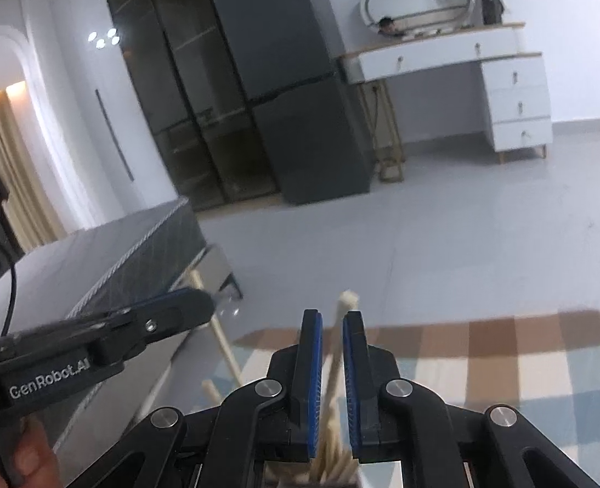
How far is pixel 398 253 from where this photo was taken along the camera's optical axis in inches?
46.45

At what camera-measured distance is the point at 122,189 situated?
2.365 m

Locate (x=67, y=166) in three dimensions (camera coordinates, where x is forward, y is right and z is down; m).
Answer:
(2.142, -1.844, -0.582)

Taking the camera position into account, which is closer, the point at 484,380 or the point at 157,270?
the point at 484,380

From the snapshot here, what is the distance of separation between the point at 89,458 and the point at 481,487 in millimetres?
897

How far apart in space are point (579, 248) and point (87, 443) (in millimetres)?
1504

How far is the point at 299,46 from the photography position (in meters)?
1.376

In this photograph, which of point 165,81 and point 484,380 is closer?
point 484,380

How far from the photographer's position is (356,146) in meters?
1.595

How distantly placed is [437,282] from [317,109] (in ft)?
3.306

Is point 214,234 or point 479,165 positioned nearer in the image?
point 479,165

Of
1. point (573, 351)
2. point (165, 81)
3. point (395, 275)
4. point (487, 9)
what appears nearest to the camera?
point (573, 351)

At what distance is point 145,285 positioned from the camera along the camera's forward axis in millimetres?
891

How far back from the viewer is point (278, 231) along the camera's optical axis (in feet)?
5.467

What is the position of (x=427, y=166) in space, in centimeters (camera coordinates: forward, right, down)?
(176.5, 71.1, -43.4)

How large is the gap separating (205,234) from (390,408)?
78.31 inches

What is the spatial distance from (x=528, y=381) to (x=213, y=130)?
6.354ft

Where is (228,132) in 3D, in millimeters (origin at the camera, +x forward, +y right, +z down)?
(1845, -418, -638)

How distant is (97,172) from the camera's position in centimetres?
228.4

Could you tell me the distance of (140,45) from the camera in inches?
65.95

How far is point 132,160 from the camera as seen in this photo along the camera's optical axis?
218.5 centimetres

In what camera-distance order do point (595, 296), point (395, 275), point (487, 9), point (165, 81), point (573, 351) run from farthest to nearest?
point (165, 81), point (487, 9), point (395, 275), point (595, 296), point (573, 351)

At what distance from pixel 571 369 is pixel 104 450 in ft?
3.099
